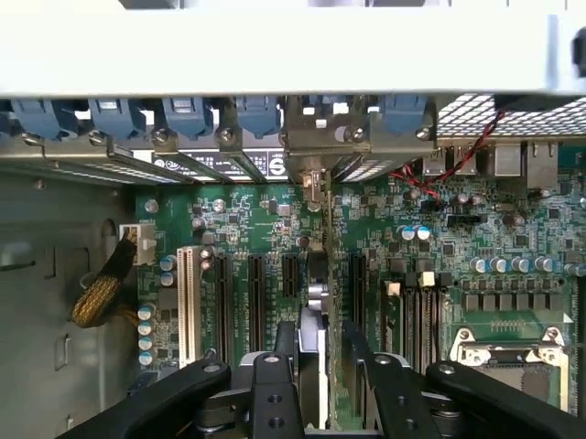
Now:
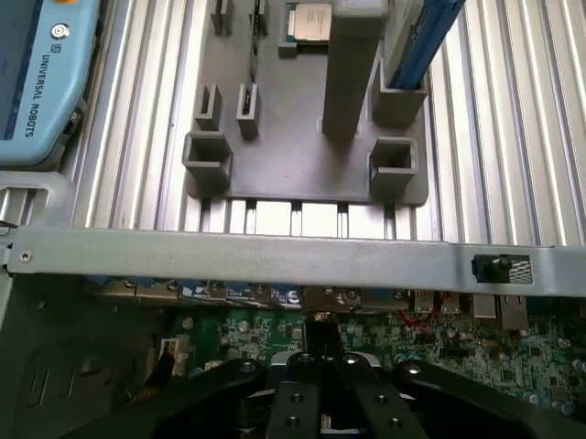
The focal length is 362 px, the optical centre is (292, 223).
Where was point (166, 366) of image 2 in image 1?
[124, 254]
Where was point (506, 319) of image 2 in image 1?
[532, 176]
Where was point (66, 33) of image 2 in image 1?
out of view
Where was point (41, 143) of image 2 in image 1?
out of view
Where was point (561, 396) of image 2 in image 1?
[575, 258]
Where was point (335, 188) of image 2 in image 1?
hidden
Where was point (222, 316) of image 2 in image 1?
[192, 195]
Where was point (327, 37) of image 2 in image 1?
out of view
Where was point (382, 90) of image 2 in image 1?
out of view
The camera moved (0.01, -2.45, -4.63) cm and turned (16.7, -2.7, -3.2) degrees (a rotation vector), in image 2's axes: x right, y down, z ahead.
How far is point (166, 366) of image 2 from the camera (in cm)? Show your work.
Match in image 1: (124, 254)
Lens distortion: small
With the camera's turn undone = (124, 254) rotated by (-16.7, 2.7, 3.2) degrees = (130, 355)
Disparity in x = 130 - 166 = -36 px
Pixels from centre = 130 - 292 = -162 px
Depth = (focal length * move right - pixels from centre * move ahead) / disparity = (362 * 0.01 - (-162) * (-4.63)) / (-36) = (3.62 - 750.06) / (-36) = -746.44 / (-36) = 20.7 cm
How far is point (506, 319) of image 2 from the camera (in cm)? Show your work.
Match in image 1: (532, 176)
Lens distortion: small
With the camera's turn undone = (532, 176) rotated by (-16.7, 2.7, 3.2) degrees = (559, 297)
Disparity in x = 559 - 506 = 53 px
Pixels from centre = 559 - 292 = 267 px
Depth = (focal length * move right - pixels from centre * move ahead) / disparity = (362 * 0.01 - 267 * (-4.63)) / 53 = (3.62 - (-1236.21)) / 53 = 1239.83 / 53 = 23.4 cm
